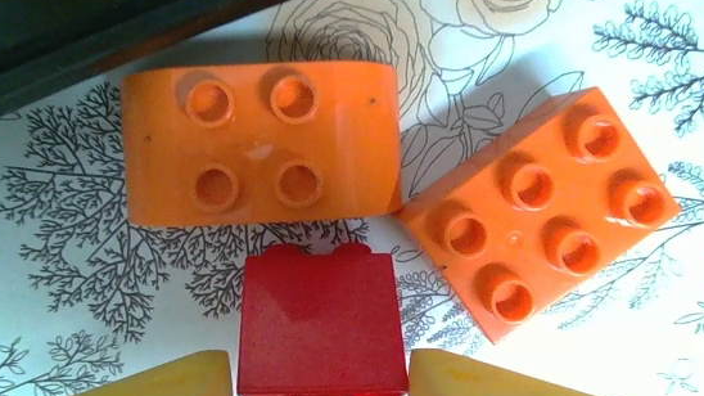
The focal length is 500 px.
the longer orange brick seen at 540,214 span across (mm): 33
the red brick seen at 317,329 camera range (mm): 91
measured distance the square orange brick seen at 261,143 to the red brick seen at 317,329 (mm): 37
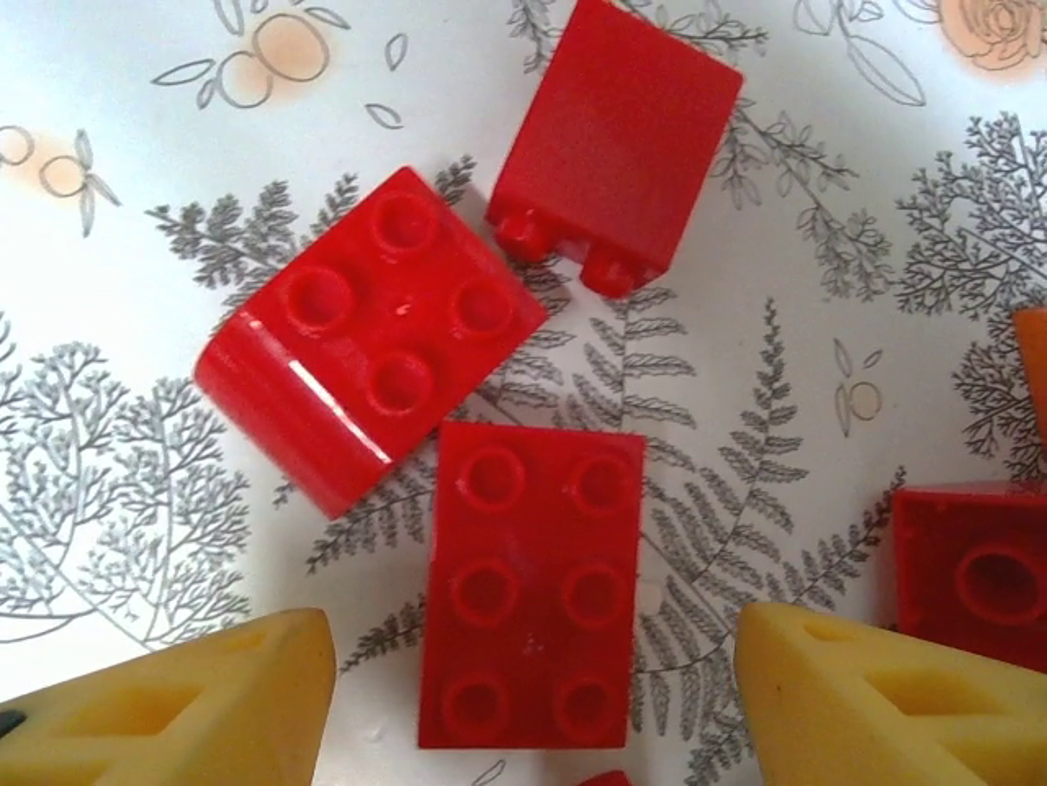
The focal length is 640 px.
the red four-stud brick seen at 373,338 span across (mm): 31
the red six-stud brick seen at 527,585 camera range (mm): 94
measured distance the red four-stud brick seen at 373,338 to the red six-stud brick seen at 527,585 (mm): 43
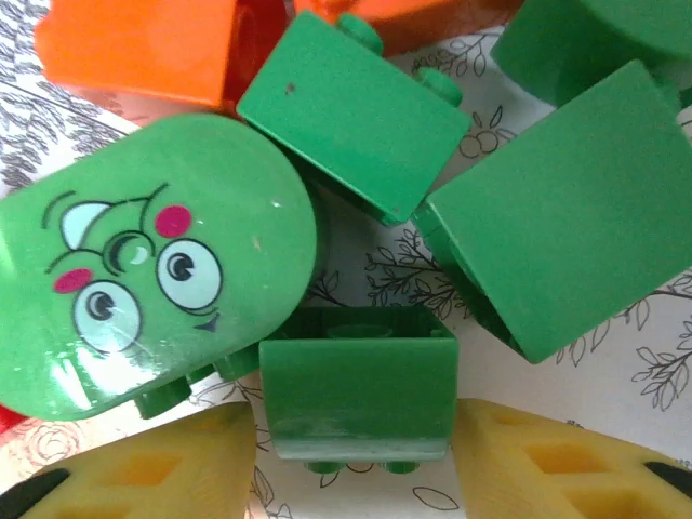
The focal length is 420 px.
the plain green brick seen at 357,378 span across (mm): 32
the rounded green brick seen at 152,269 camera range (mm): 65
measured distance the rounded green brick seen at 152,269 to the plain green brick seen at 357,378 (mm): 37
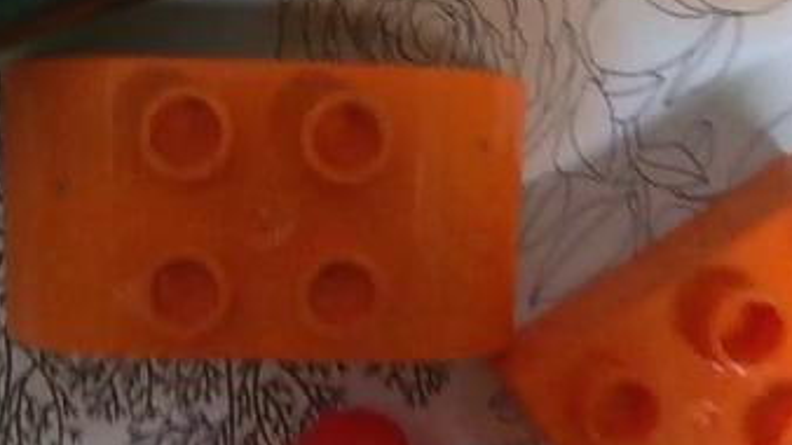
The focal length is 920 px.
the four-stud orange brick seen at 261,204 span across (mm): 31
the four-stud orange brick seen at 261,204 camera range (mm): 96
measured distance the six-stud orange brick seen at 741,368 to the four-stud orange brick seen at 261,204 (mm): 56
